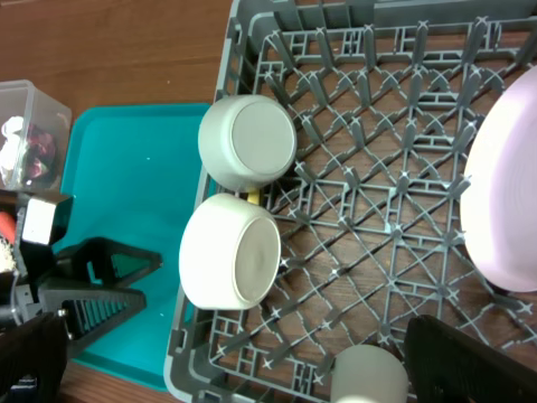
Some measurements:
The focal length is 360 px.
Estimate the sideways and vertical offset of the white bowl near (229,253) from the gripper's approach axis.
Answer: Go 0.6 centimetres left and 11.6 centimetres down.
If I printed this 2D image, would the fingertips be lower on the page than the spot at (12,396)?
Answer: No.
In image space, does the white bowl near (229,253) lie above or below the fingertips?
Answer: In the picture, the white bowl near (229,253) is above the fingertips.
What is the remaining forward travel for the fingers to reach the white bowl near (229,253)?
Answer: I'd say 21.8 centimetres.
